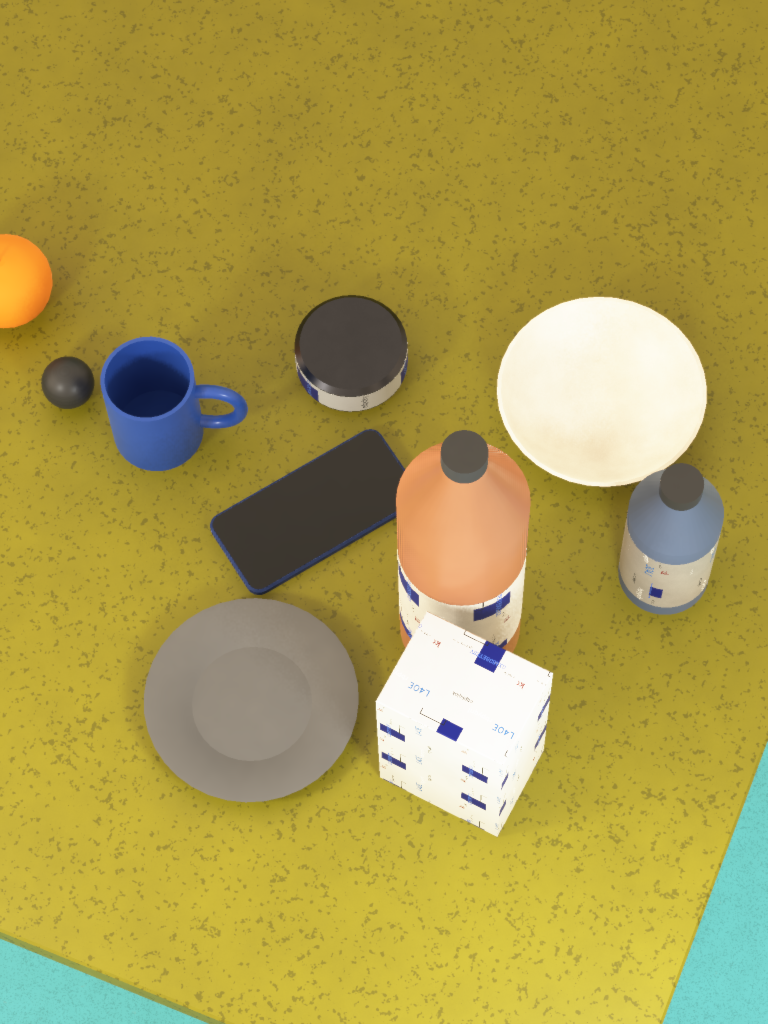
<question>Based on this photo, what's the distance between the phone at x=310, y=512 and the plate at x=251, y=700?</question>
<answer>0.5 feet</answer>
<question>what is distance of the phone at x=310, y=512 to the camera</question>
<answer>6.7 feet</answer>
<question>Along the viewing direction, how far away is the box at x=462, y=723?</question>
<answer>5.9 feet</answer>
